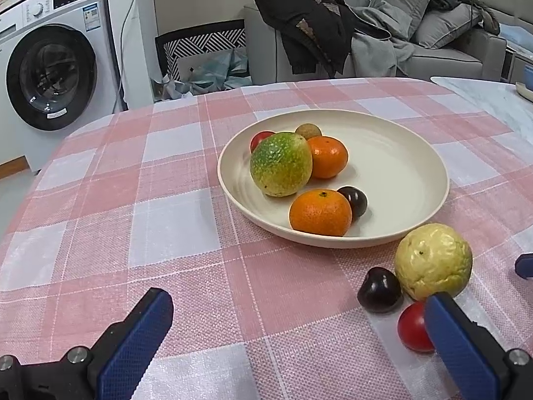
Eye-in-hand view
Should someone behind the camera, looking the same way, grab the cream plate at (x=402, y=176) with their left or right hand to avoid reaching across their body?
right
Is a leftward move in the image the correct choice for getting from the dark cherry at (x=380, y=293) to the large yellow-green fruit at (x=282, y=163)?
yes
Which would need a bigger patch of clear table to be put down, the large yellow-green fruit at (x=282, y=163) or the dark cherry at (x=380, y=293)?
the large yellow-green fruit
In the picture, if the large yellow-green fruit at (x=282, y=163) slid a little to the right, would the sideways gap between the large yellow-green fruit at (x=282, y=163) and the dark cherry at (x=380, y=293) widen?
no
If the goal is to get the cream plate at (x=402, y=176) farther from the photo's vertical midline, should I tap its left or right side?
left
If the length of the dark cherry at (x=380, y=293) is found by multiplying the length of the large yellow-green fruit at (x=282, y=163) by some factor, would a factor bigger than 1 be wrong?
yes
